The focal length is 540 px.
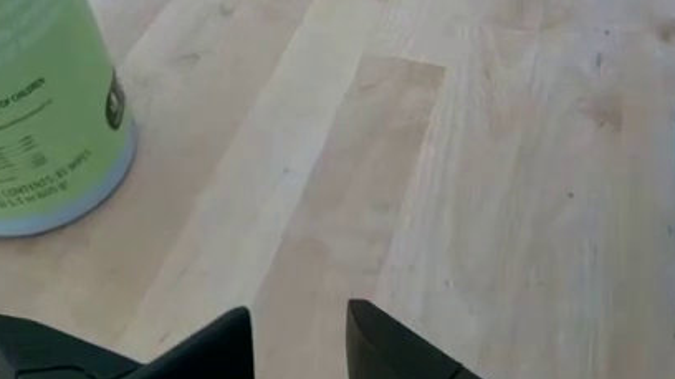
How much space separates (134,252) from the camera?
0.805 ft

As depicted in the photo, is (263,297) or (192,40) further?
(192,40)

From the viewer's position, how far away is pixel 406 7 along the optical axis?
0.36 m

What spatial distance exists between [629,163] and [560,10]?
0.418 ft

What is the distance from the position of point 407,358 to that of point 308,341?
0.481ft

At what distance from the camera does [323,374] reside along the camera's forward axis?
0.691ft

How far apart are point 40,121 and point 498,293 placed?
0.20 metres

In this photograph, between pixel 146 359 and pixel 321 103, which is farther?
pixel 321 103

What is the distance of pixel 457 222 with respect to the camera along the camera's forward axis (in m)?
0.26

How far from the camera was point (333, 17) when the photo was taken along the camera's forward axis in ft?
1.17

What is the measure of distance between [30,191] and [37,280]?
1.70 inches

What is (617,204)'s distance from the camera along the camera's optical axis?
265 millimetres

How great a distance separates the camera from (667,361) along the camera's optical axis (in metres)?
0.22

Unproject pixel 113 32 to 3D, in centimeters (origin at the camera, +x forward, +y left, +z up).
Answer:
(35.1, 15.0, 10.5)

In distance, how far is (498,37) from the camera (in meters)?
0.34

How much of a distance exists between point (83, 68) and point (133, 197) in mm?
72

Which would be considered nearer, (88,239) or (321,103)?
(88,239)

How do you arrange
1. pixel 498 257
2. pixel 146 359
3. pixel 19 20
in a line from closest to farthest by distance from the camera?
pixel 19 20
pixel 146 359
pixel 498 257

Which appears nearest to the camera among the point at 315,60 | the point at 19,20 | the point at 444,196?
the point at 19,20

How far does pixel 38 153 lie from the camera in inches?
8.45

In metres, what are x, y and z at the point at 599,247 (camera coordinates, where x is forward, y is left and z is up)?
(0.249, -0.116, -0.026)

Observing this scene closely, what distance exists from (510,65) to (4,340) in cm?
30.7

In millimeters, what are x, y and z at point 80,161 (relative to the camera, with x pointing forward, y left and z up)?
(233, 116, 13)
